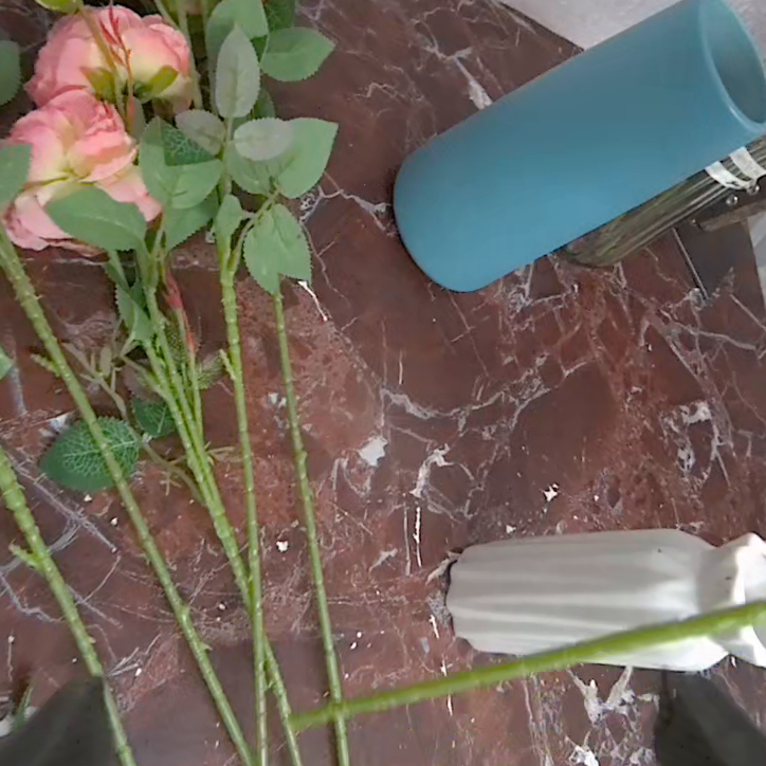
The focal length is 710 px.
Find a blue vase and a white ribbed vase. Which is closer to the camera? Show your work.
Blue vase: at (660, 97), depth ≈ 33.8 cm
White ribbed vase: at (533, 591), depth ≈ 37.8 cm
Depths: 33.8 < 37.8
Closer: blue vase
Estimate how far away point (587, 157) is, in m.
0.37
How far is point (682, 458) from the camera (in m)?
0.62
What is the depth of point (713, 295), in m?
0.73
